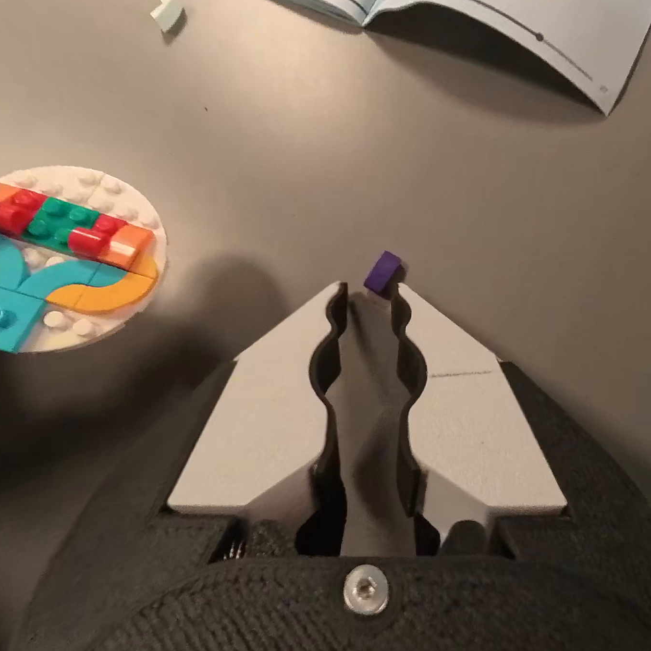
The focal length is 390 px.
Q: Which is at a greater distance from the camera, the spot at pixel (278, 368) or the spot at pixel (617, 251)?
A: The spot at pixel (617, 251)
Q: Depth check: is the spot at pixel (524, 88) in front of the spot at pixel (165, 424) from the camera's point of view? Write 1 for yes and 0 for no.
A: 0
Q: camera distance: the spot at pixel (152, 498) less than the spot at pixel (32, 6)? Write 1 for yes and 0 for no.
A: 1
